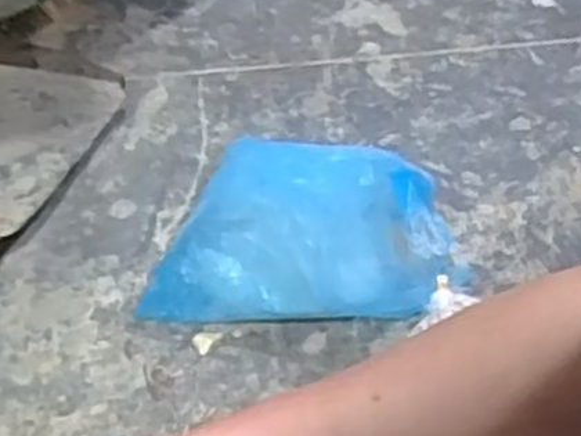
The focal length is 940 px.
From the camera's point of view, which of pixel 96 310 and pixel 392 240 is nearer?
pixel 392 240

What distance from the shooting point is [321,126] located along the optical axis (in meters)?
1.037

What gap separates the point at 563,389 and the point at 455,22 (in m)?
0.845

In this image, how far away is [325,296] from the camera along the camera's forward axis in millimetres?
808

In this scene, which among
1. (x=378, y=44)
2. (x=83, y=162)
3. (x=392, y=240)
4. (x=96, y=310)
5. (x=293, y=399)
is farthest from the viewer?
(x=378, y=44)

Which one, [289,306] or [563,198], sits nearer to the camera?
[289,306]

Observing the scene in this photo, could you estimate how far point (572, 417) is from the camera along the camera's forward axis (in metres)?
0.355

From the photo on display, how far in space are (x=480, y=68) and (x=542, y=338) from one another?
748 mm

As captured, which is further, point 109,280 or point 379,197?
point 109,280

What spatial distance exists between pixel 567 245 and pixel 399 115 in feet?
0.833

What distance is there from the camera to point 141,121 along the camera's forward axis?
1.069 meters

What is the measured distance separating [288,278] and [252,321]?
0.064m

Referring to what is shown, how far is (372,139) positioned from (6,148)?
0.389 meters

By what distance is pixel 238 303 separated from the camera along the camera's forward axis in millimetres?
848

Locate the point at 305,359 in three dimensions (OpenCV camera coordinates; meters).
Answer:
(0.013, 0.125, 0.834)

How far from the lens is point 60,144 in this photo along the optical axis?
1009 millimetres

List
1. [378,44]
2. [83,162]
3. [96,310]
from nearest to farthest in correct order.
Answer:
[96,310] < [83,162] < [378,44]

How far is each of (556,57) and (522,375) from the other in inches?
31.05

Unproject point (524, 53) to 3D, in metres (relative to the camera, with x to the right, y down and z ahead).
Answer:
(0.276, -0.194, 1.082)

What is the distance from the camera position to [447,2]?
1158 millimetres

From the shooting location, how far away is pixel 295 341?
84.8cm

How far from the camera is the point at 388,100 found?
105.2 centimetres

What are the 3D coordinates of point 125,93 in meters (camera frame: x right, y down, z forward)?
(-0.190, -0.144, 1.089)
